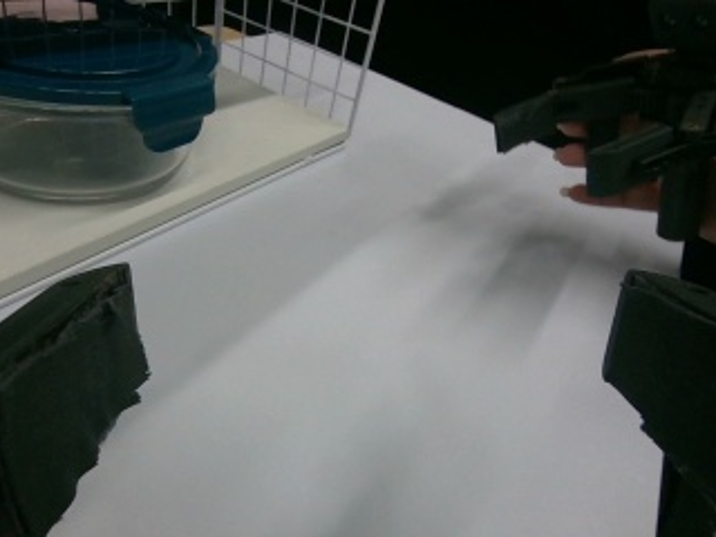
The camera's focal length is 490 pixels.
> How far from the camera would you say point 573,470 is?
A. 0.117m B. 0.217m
B
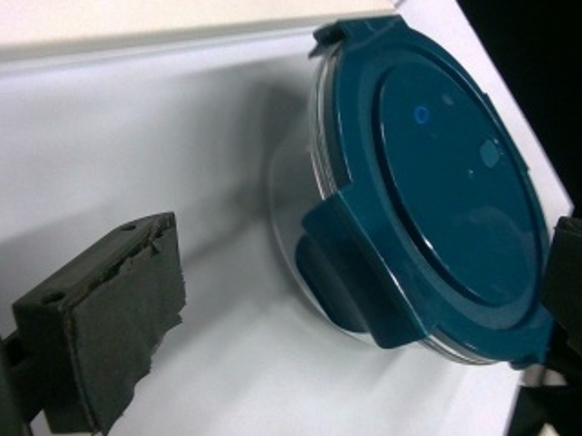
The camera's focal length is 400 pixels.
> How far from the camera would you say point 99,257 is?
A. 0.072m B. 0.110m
A
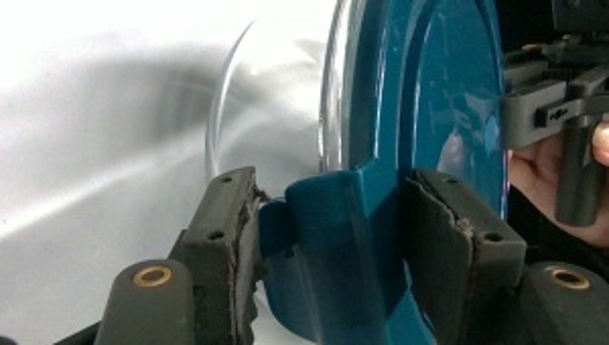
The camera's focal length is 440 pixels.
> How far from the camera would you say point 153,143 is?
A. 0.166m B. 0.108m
A
